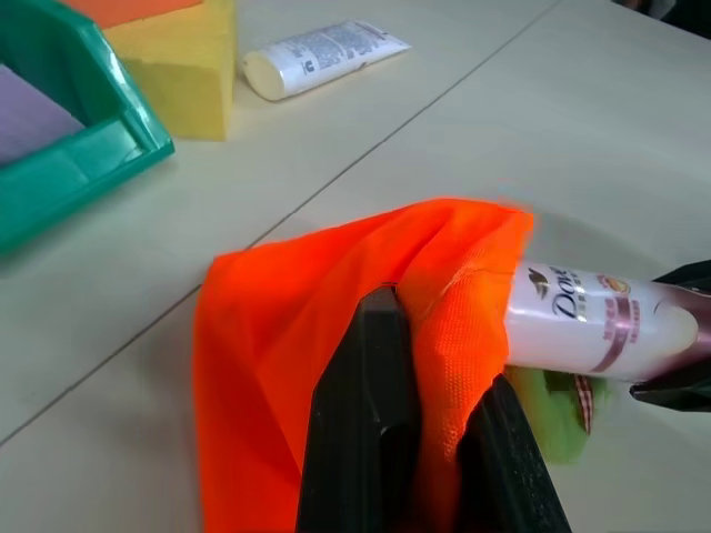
Give an estimate of the distance between pixel (137, 238) and pixel (156, 60). Report lengths in millimeters. A rough figure will do. -> 99 mm
Give an estimate of the distance between pixel (584, 289) and pixel (633, 322). Report lengths in millimeters. A rough figure will do. -> 19 mm
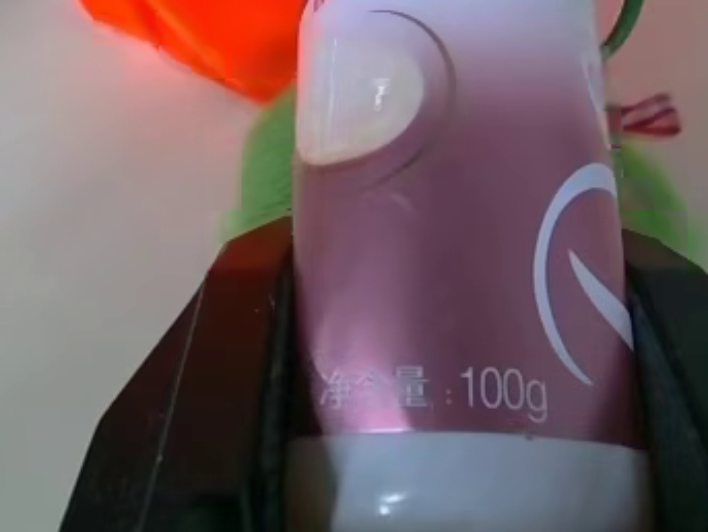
Give an estimate of the distance between pixel (477, 178) and pixel (420, 15). Report lengths in millimeters. A rough figure will do. -> 21 mm
Give an estimate of the distance between pixel (246, 337) and pixel (285, 293). Report lengths in millimeters. A rough figure will do. -> 9 mm
